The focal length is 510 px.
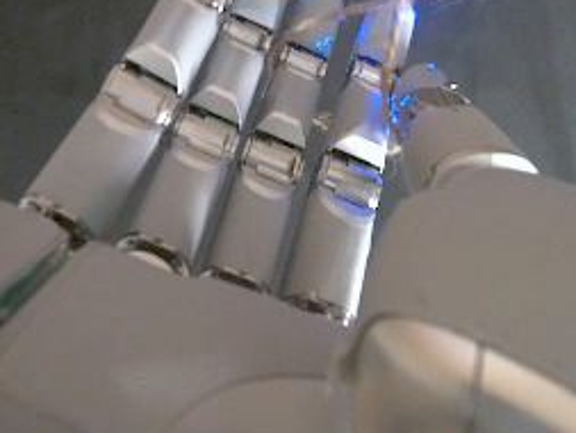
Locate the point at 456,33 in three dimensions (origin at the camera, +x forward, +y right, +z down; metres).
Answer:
(0.383, 0.128, -0.131)

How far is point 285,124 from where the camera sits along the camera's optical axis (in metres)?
0.123

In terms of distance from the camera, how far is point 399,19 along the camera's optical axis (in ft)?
0.425

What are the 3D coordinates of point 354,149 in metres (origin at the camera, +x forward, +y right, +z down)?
(0.122, 0.016, -0.015)

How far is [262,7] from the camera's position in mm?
126

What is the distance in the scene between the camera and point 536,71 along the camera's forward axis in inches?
15.42

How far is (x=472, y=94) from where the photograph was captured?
1.306 ft

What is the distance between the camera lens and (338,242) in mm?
115

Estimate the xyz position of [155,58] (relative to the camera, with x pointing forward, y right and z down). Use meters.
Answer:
(0.107, -0.029, -0.032)

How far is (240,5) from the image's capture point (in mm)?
124

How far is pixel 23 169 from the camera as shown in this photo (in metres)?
0.429

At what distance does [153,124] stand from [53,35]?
13.69 inches

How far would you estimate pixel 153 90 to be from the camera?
0.105 m
